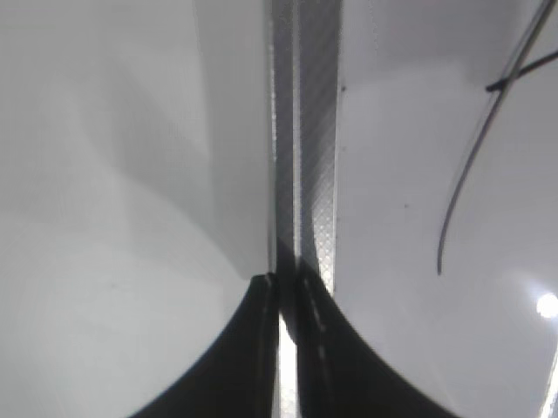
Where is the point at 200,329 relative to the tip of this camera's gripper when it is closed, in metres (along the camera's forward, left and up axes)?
(0.028, 0.030, -0.011)

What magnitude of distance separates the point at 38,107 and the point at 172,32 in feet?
0.137

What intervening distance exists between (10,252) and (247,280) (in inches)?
2.90

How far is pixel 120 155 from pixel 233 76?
3.9 cm

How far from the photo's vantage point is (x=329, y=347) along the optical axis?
0.267 ft

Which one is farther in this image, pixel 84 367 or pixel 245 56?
pixel 84 367

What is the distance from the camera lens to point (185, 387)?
0.225ft

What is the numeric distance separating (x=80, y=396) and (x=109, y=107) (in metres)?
0.107

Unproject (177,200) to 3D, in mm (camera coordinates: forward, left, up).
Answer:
(129, 31, -2)

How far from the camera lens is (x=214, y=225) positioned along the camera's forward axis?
0.133 m

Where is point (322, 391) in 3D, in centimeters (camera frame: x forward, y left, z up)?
(6.7, -0.7, -3.1)

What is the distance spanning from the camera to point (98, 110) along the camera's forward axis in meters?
0.117

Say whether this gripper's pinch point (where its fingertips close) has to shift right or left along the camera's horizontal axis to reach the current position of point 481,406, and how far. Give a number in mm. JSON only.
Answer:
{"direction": "right", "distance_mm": 74}

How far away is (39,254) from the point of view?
0.434 ft

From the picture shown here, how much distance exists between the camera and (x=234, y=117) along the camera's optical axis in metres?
0.119

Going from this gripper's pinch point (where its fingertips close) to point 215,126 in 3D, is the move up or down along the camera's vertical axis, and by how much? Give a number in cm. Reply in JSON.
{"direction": "up", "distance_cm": 5.5}

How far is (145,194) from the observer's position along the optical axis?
0.418 ft

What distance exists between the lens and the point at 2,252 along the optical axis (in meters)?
0.134

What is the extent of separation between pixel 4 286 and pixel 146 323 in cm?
4.6

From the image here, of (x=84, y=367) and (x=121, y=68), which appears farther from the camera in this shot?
(x=84, y=367)

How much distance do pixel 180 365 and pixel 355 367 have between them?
0.304ft

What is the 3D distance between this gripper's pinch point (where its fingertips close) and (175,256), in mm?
42

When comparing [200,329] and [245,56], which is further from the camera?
[200,329]

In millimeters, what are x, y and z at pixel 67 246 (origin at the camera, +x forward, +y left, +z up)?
(131, 64, -16)

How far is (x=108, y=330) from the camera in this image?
0.143 metres
